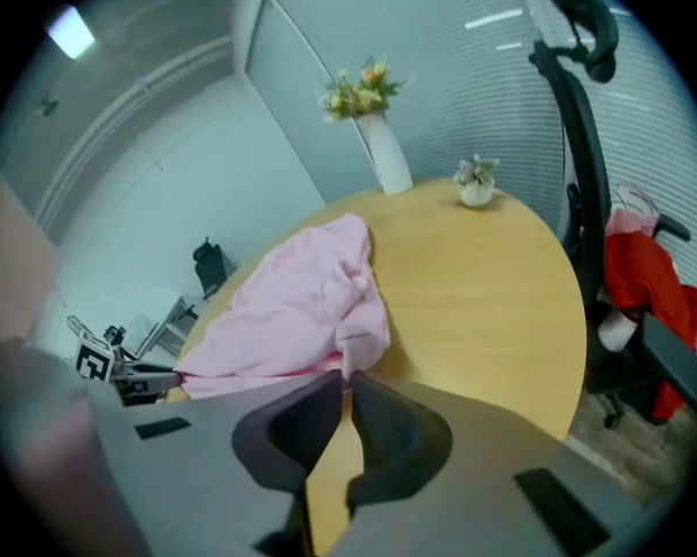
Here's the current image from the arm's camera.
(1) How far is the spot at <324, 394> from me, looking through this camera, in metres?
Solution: 0.080 m
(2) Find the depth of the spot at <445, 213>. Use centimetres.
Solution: 29.3 cm
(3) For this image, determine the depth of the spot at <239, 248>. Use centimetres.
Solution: 190.7 cm
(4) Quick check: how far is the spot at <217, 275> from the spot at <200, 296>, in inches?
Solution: 26.2 in
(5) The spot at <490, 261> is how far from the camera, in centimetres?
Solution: 17.6 cm
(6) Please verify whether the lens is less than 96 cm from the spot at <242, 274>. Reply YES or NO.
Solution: YES
